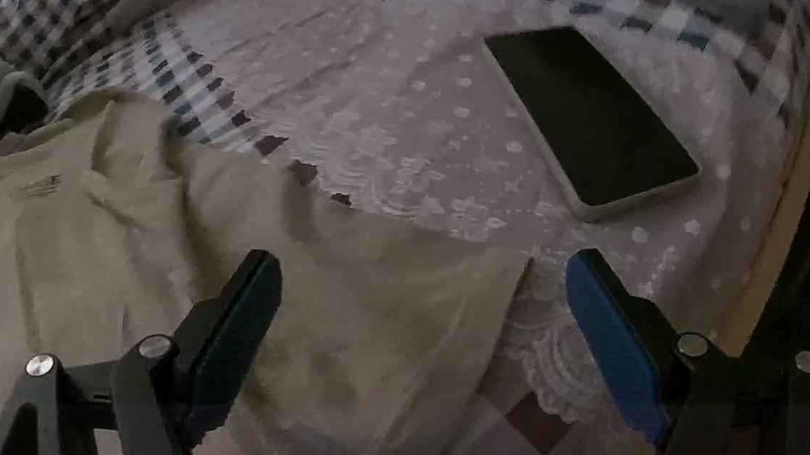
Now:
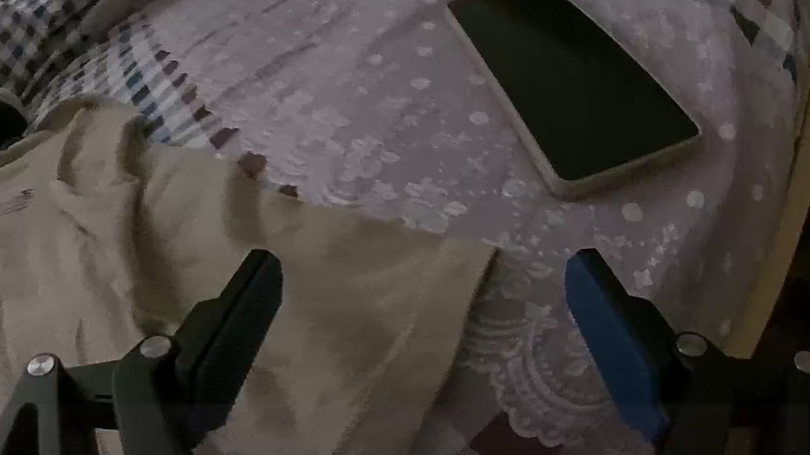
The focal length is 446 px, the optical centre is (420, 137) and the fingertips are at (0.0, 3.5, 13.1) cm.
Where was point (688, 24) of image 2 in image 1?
[696, 74]
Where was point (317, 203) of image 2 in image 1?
[371, 212]
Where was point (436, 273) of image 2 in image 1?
[481, 276]
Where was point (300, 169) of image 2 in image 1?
[351, 180]
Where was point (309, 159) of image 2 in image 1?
[360, 172]
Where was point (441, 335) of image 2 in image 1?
[485, 327]
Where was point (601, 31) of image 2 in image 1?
[619, 76]
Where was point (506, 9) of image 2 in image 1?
[537, 50]
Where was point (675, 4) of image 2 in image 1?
[686, 55]
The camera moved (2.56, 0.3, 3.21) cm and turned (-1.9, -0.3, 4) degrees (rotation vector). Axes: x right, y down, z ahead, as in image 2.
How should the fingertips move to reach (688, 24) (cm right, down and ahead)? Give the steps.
In image 1: (696, 74)
Lens distortion: too large to triangulate
Depth: about 23.2 cm
Right of the camera: about 16.5 cm
Down from the camera: about -7.0 cm
Offset = (right, down, depth) - fingertips = (16.5, -7.0, 23.2) - (0.0, 3.5, 13.1) = (16.5, -10.5, 10.1) cm
Between the fingers? no
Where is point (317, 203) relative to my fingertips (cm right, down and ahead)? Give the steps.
In image 1: (371, 212)
Lens distortion: small
Corrected for the turn = (371, 212) rotated by (1.9, 0.3, -4) degrees = (378, 200)
Parallax in x = 378 - 317 = 61 px
Pixels from centre = 378 - 420 = -42 px
Depth = (focal length * move right - pixels from centre * move ahead) / parallax = (446 * 2.56 - (-42) * 3.21) / 61 = (1141.76 - (-134.82)) / 61 = 1276.58 / 61 = 20.9 cm
Right of the camera: about -5.0 cm
Down from the camera: about 3.2 cm
Offset = (right, down, depth) - fingertips = (-5.0, 3.2, 20.9) - (0.0, 3.5, 13.1) = (-5.0, -0.3, 7.8) cm
Between the fingers? no
